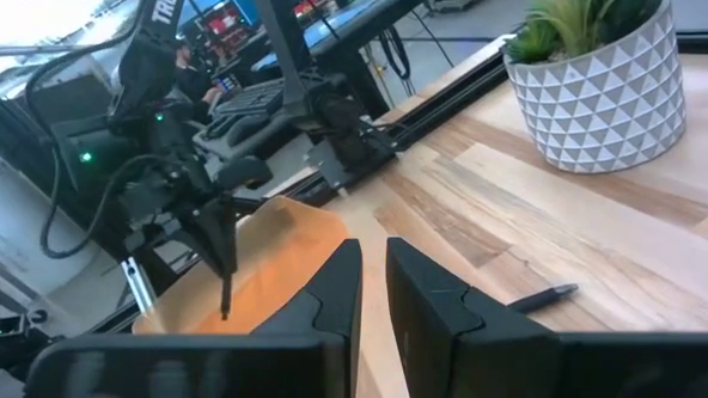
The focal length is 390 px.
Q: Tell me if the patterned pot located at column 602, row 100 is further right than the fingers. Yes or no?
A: Yes
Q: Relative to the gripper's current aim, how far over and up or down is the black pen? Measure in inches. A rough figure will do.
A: Right by 6 inches, then down by 5 inches
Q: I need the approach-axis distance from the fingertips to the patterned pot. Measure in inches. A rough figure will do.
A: Approximately 9 inches
